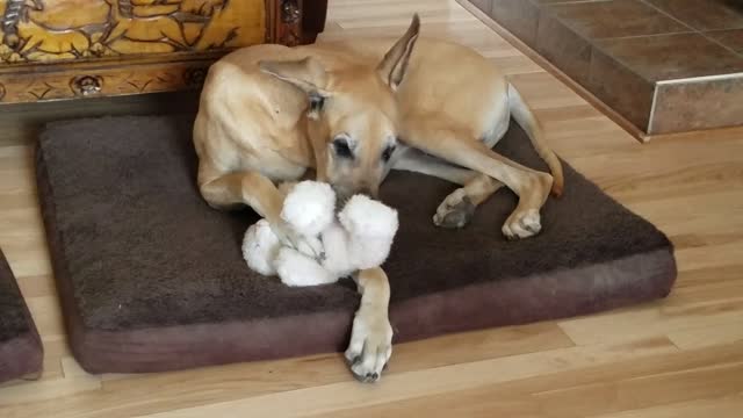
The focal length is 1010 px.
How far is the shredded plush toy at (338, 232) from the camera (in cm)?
190.6
